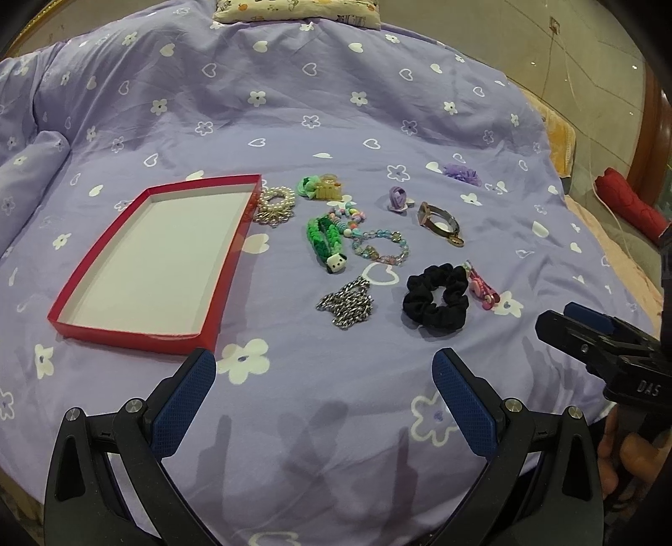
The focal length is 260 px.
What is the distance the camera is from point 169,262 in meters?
0.256

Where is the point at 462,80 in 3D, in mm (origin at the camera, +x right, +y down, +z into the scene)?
(398, -566, 508)

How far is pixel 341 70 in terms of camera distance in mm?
492

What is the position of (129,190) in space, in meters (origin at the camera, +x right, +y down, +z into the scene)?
(-0.372, -0.165, 0.373)

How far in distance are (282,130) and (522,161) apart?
2.261 ft

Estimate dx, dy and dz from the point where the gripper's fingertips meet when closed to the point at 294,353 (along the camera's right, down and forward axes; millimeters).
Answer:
(-21, 19, 48)

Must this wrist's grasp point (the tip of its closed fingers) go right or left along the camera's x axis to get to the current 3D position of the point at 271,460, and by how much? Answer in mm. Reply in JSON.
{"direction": "left", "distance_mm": 30}

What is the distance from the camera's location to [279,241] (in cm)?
28.8

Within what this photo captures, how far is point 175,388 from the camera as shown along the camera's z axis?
2.92 inches

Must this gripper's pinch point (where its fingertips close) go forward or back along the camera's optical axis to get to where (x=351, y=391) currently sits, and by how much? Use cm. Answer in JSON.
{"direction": "forward", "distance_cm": 2.5}

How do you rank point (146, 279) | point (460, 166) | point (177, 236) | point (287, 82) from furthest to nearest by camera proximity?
point (287, 82)
point (460, 166)
point (177, 236)
point (146, 279)

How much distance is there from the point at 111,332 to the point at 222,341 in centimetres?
9.9

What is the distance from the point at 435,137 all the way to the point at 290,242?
1.724 ft

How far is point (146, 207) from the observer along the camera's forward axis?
1.147 ft

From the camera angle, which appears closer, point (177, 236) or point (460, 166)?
point (177, 236)

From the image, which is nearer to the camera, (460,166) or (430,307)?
(430,307)

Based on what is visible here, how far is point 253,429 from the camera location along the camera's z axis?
0.433 ft

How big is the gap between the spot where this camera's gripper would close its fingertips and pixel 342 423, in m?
0.056

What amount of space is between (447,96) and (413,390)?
2.333 feet

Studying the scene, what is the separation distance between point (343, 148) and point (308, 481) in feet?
1.742

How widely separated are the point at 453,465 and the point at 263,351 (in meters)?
0.157

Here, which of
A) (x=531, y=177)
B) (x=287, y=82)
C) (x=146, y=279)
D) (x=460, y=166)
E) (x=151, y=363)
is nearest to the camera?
(x=151, y=363)

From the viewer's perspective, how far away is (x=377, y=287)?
0.239 meters

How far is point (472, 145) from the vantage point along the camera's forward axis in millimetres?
555

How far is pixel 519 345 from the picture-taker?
0.600 ft

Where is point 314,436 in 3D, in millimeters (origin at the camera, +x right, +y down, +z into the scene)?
(-6, 94, 132)
